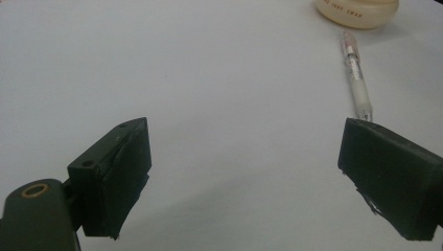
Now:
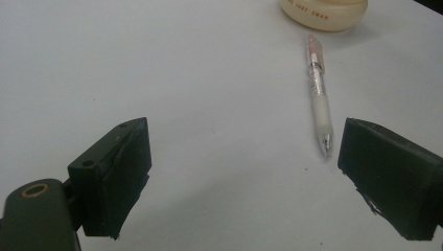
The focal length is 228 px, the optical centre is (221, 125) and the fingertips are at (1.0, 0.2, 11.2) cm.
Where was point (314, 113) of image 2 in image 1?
[353, 96]
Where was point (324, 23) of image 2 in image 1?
[358, 21]
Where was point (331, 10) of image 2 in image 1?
[365, 9]
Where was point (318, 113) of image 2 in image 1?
[357, 95]
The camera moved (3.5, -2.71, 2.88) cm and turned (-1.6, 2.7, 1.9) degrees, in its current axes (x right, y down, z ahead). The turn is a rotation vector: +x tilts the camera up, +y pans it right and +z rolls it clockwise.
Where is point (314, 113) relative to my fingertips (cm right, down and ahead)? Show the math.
Match in image 1: (353, 96)
Lens distortion: small
Corrected for the turn = (353, 96) rotated by (1.6, -2.7, -1.9) degrees = (338, 86)
Disparity in y = 86 - 113 = -27 px
Pixels from centre = 86 - 125 = -39 px
Depth = (focal length * move down - pixels from centre * move ahead) / disparity = (228 * (-2.71) - (-39) * 2.88) / (-27) = (-617.88 - (-112.32)) / (-27) = -505.56 / (-27) = 18.7 cm
Right of the camera = (x - centre x) * depth / focal length = (314 - 221) * 18.7 / 228 = 7.6 cm
Down from the camera = (y - centre y) * depth / focal length = (113 - 125) * 18.7 / 228 = -1.0 cm
Offset = (right, down, depth) - fingertips = (7.6, -1.0, 18.7) - (1.0, 0.2, 11.2) = (6.6, -1.2, 7.5) cm
Between the fingers? no
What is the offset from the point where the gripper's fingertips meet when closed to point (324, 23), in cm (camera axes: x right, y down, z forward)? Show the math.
Match in image 1: (358, 21)
Lens distortion: small, but the parallax is too slight for a reliable depth
Estimated depth ≈ 24.6 cm
Right of the camera = (x - centre x) * depth / focal length = (324 - 221) * 24.6 / 228 = 11.1 cm
Down from the camera = (y - centre y) * depth / focal length = (23 - 125) * 24.6 / 228 = -11.0 cm
Offset = (right, down, depth) - fingertips = (11.1, -11.0, 24.6) - (1.0, 0.2, 11.2) = (10.1, -11.2, 13.4) cm
Between the fingers? no
